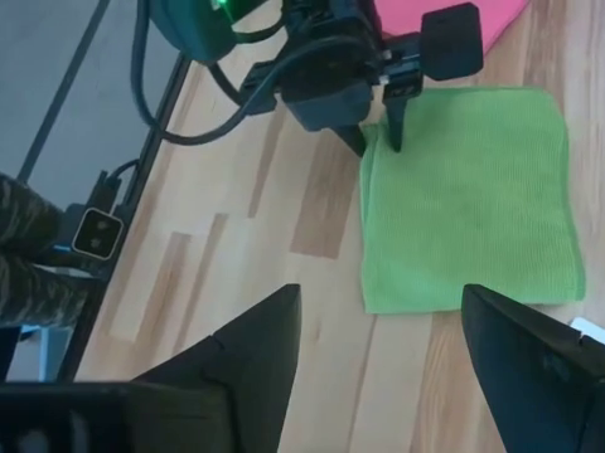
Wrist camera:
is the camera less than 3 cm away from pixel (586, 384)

No

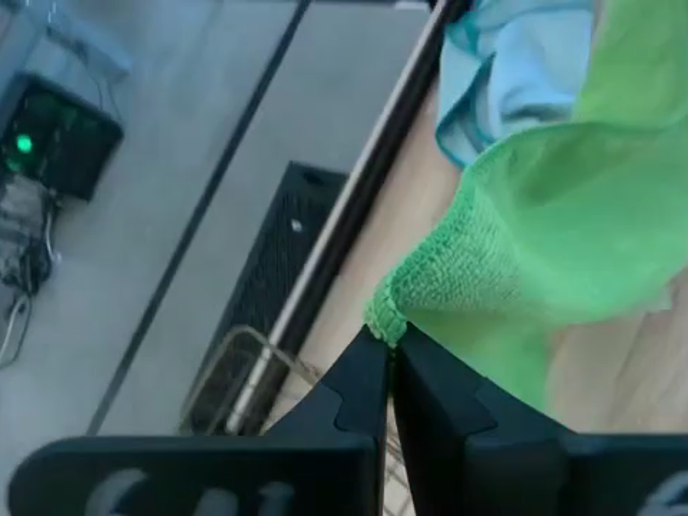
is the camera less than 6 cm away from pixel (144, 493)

Yes

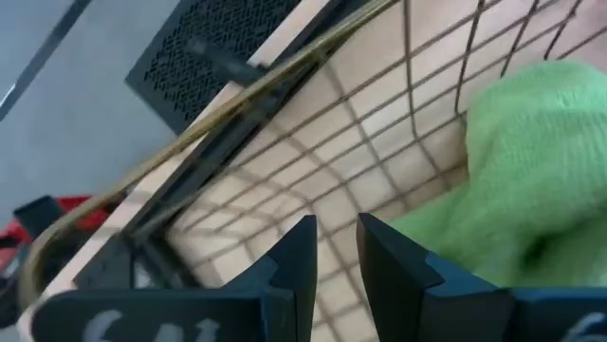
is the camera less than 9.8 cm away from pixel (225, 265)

No

